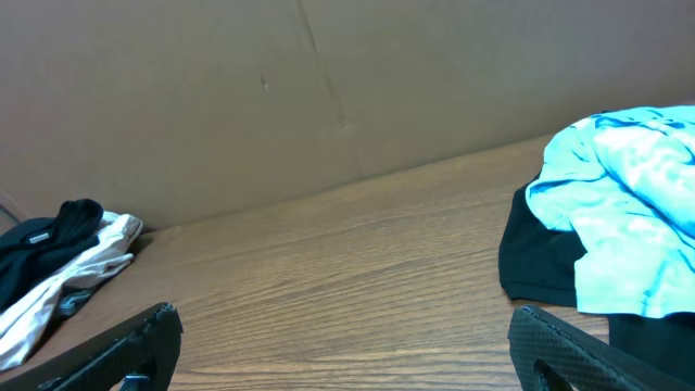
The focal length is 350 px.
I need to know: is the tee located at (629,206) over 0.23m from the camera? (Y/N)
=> Y.
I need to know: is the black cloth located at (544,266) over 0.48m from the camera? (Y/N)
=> N.
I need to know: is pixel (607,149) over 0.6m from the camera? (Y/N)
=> N.
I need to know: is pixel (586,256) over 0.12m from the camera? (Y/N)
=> Y.
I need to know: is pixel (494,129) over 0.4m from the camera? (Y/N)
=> Y.
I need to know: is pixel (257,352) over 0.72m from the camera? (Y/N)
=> N.
